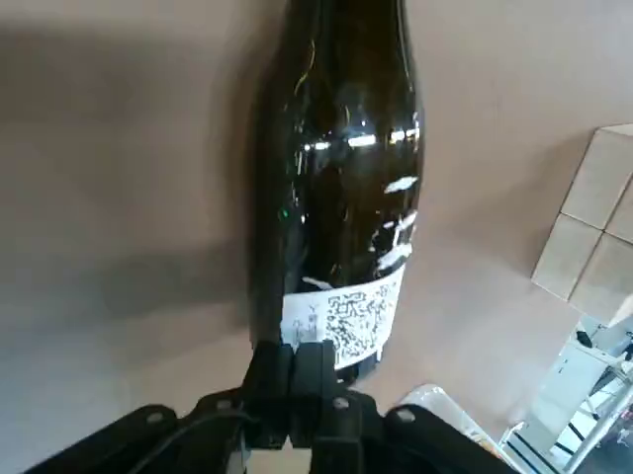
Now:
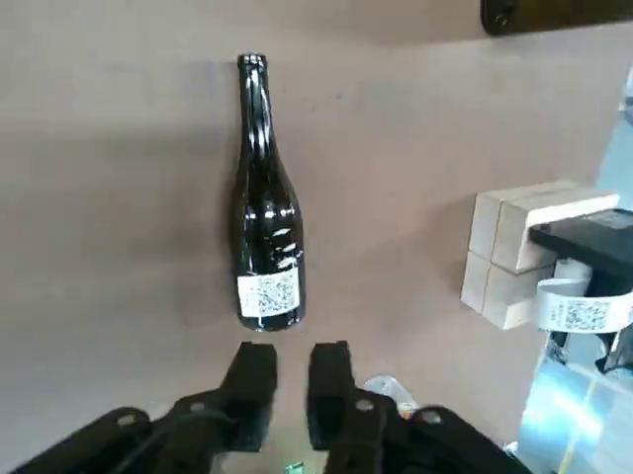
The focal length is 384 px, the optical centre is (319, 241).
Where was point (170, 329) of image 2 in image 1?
[108, 380]
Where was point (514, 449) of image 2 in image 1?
[520, 429]
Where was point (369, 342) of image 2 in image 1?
[420, 347]
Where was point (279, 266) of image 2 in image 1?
[380, 264]
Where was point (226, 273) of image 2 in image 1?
[224, 264]
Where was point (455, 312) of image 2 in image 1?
[521, 298]
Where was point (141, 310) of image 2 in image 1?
[36, 355]
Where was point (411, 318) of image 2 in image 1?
[474, 309]
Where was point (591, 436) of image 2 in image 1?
hidden
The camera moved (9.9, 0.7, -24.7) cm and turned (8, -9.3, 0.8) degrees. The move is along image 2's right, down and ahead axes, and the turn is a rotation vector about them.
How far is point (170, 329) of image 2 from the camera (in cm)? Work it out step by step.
In image 1: (108, 380)
Lens distortion: small
With the camera's turn undone = (108, 380) rotated by (-8, 9.3, -0.8) degrees = (175, 434)
Disparity in y = 434 − 329 = 105 px
Pixels from centre = 434 − 241 = 193 px
Depth = (focal length × move down − pixels from centre × move ahead) ÷ disparity = (384 × 0.7 − 193 × (-24.7)) ÷ 105 = (268.8 − (-4767.1)) ÷ 105 = 5035.9 ÷ 105 = 48.0 cm
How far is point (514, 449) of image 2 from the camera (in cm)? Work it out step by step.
In image 1: (520, 429)
Lens distortion: small
With the camera's turn undone = (520, 429) rotated by (-8, 9.3, -0.8) degrees = (635, 524)
Disparity in x = 635 − 514 = 121 px
Pixels from centre = 635 − 319 = 316 px
Depth = (focal length × move right − pixels from centre × move ahead) ÷ disparity = (384 × 9.9 − 316 × (-24.7)) ÷ 121 = (3801.6 − (-7805.2)) ÷ 121 = 11606.8 ÷ 121 = 95.9 cm
